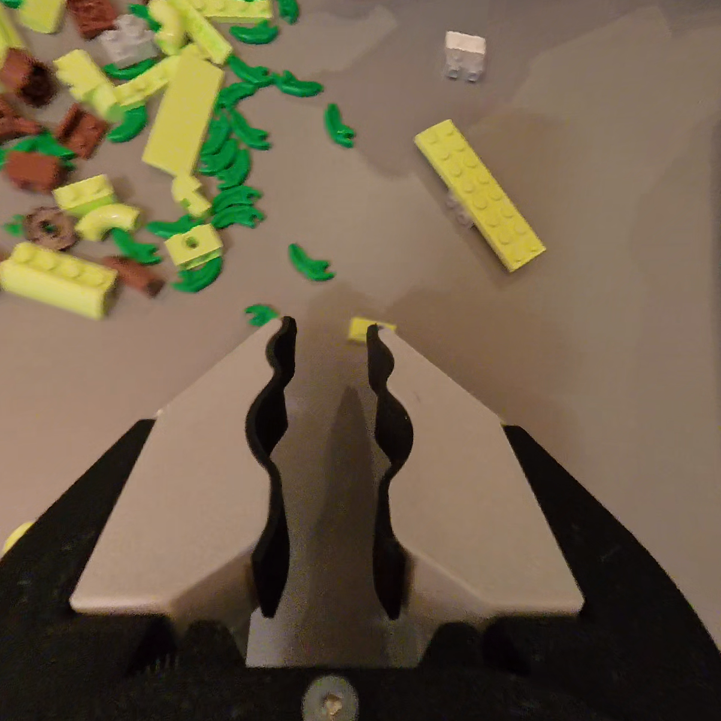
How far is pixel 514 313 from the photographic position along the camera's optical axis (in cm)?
19.2

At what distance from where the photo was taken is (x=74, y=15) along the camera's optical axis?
7.12 inches

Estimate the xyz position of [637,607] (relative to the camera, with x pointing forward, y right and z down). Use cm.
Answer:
(6.4, 3.7, 3.3)

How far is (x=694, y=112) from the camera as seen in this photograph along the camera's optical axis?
231 millimetres

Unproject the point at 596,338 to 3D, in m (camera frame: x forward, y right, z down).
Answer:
(0.196, 0.093, -0.008)

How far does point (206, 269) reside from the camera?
171mm

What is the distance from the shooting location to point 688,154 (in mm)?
225

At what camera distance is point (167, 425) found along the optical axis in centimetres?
9.3

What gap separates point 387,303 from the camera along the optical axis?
0.602ft

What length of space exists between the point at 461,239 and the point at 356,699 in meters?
0.172

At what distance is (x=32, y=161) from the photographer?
0.161 m

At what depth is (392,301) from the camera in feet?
0.604

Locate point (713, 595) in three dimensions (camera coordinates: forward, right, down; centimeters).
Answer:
(18.0, 13.0, 8.7)
